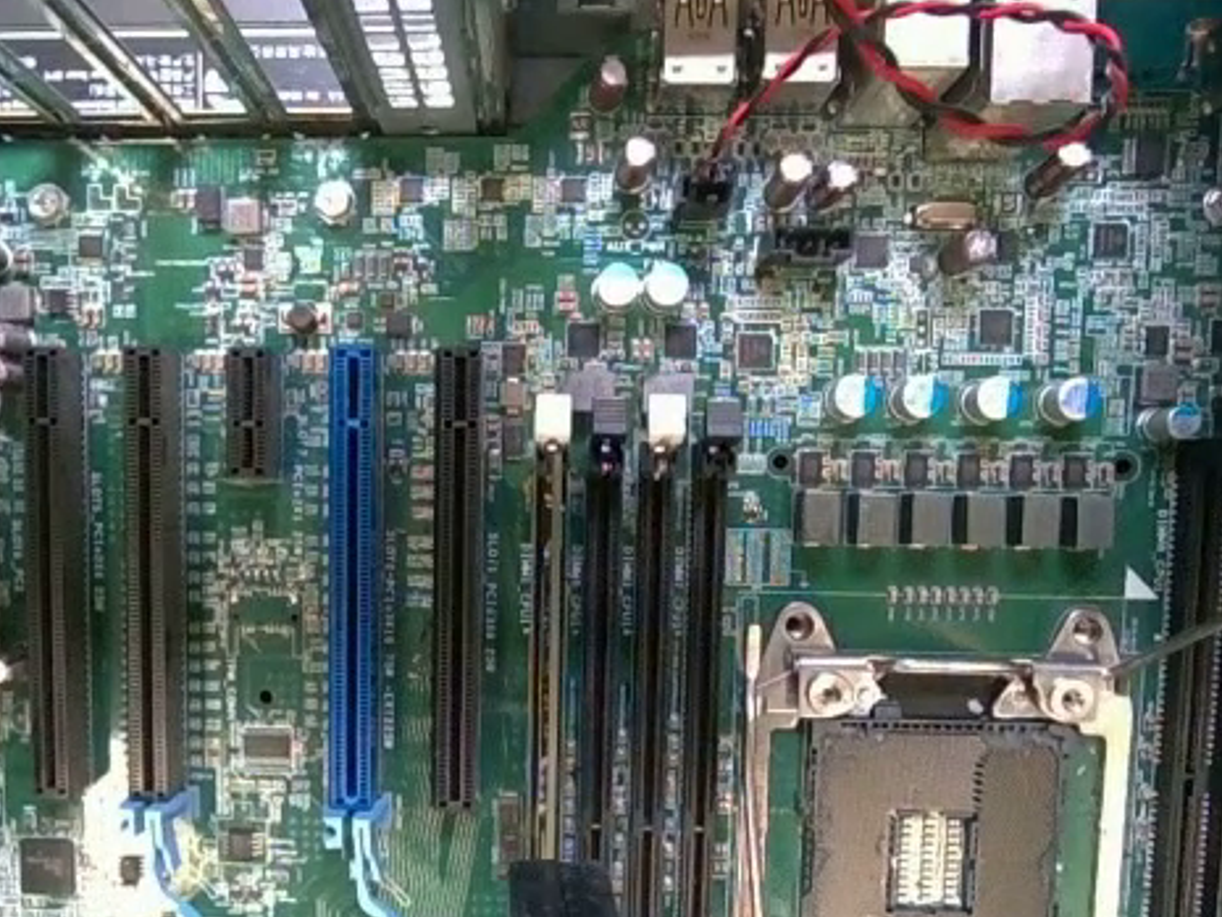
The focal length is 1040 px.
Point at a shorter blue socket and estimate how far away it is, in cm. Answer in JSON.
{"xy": [356, 587], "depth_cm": 20.2}
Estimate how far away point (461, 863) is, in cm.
21.1
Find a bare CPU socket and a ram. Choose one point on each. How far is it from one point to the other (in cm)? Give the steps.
Bare CPU socket: at (923, 847), depth ≈ 20.4 cm
Ram: at (545, 668), depth ≈ 20.5 cm
Offset across the image ≈ 8.3 cm
Depth offset = 20.5 - 20.4 = 0.1 cm
Straight-line distance = sqrt(offset across the image^2 + depth offset^2) = sqrt(8.3^2 + 0.1^2) = 8.3 cm
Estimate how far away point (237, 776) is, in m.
0.212
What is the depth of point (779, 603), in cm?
20.3
